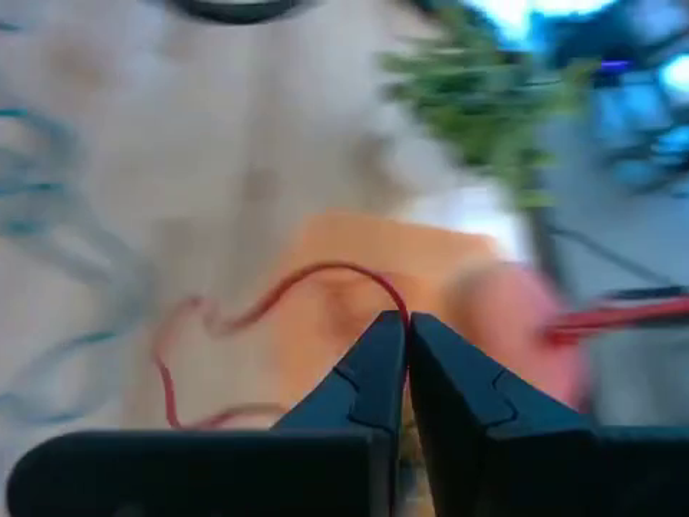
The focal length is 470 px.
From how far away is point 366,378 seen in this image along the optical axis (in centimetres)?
7.2

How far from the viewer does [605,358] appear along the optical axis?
214.7 centimetres

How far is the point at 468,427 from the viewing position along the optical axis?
65 millimetres

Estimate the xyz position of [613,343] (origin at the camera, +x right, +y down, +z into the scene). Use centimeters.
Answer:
(133.2, 42.2, 224.1)

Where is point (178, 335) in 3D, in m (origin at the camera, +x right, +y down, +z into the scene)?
(-0.093, 0.043, 0.268)

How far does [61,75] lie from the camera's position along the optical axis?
29.2 cm

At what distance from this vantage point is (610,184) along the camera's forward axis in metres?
3.086

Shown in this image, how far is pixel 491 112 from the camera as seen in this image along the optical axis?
33.5cm

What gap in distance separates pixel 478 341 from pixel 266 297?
0.183m

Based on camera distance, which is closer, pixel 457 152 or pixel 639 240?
pixel 457 152

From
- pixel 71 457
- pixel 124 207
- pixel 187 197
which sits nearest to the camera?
pixel 71 457

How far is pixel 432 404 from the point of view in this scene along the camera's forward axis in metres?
0.083

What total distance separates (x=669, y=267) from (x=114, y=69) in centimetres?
353.4

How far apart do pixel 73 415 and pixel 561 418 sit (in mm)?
234

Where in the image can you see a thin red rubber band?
(270, 305)

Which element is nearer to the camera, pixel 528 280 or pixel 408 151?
pixel 408 151

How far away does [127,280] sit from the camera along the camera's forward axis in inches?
10.44

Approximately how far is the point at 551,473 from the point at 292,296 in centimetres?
28.2
